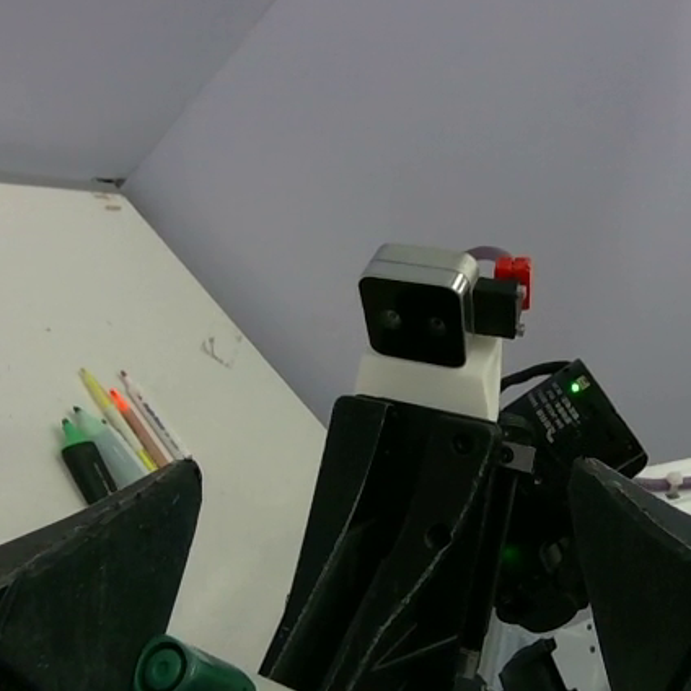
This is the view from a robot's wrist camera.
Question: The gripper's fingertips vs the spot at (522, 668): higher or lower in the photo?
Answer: higher

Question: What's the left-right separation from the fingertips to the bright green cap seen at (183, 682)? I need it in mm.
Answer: left 36 mm

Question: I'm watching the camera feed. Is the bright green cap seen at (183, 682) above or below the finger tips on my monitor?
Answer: below

